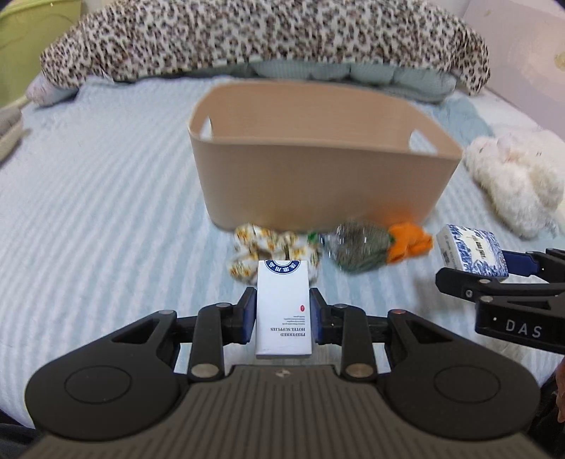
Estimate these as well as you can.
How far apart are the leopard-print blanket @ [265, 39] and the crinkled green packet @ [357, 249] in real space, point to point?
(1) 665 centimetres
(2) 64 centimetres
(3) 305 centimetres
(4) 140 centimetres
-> (2) 64 centimetres
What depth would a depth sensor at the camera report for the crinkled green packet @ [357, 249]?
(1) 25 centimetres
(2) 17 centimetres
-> (1) 25 centimetres
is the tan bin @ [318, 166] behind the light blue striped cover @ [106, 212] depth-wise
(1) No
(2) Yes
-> (1) No
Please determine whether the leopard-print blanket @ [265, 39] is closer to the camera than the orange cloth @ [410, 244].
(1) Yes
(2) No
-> (2) No
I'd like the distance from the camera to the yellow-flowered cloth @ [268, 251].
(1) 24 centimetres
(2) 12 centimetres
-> (1) 24 centimetres
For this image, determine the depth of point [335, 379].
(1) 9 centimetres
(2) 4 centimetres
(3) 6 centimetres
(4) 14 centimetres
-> (3) 6 centimetres
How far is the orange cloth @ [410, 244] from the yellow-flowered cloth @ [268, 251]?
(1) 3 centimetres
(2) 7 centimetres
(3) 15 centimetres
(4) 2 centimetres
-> (3) 15 centimetres
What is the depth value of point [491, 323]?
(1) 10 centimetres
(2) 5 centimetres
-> (1) 10 centimetres
